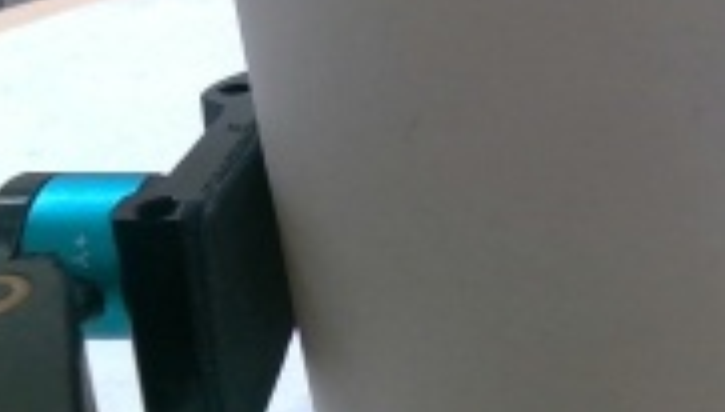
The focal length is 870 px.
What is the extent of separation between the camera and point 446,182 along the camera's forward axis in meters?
0.065

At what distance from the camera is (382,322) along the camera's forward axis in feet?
0.255

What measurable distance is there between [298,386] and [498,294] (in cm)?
19.5

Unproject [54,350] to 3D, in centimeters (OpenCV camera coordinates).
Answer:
(-2.1, 1.0, 6.7)

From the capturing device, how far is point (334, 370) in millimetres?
89

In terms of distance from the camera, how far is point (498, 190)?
0.207ft

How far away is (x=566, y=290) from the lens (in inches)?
2.60

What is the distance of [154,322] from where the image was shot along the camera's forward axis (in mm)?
82

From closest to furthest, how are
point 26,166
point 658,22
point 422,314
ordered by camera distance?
point 658,22 → point 422,314 → point 26,166

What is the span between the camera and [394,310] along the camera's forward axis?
7.6 cm

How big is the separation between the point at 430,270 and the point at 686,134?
2.4cm

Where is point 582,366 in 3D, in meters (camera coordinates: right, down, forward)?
(0.018, 0.013, 0.070)

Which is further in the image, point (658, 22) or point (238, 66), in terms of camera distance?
point (238, 66)

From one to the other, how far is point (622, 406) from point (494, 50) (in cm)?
3.3

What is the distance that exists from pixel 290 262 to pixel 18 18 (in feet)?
1.454

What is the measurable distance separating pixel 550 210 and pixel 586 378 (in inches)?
0.66

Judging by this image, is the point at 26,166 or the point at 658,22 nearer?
the point at 658,22

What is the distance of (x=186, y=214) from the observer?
0.077 metres

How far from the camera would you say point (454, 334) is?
0.239ft

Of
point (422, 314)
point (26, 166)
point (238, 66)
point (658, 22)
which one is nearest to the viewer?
point (658, 22)

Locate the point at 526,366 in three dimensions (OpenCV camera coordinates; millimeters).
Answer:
(14, 13, 72)
